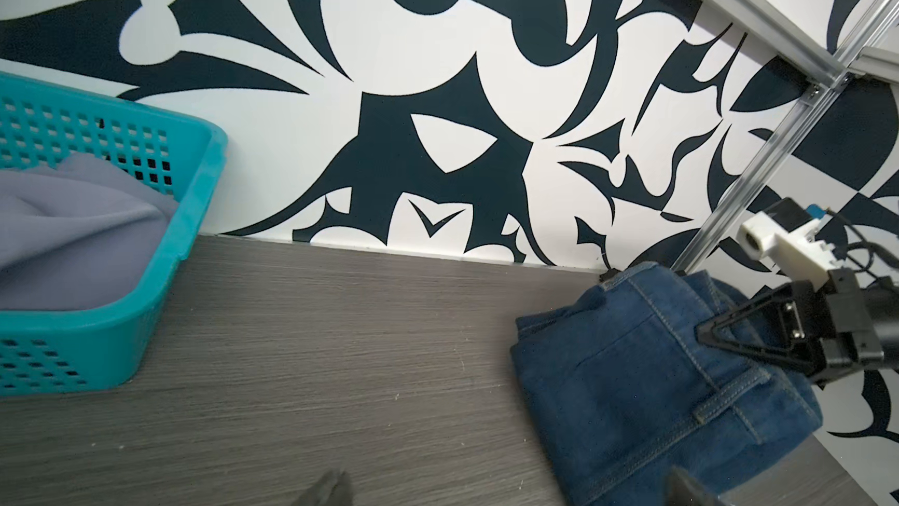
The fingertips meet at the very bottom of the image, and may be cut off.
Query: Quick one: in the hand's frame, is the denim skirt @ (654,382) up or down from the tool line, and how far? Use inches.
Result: down 4.6
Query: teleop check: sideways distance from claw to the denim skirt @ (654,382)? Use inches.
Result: right 5.5
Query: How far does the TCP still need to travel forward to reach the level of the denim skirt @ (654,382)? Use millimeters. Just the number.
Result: 180
